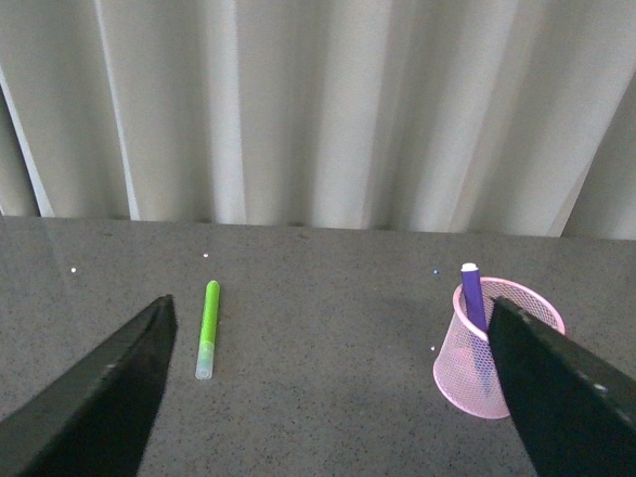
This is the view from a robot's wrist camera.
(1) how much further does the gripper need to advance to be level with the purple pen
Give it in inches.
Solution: around 9.1 inches
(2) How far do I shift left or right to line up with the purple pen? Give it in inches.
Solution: 5.9 inches to the right
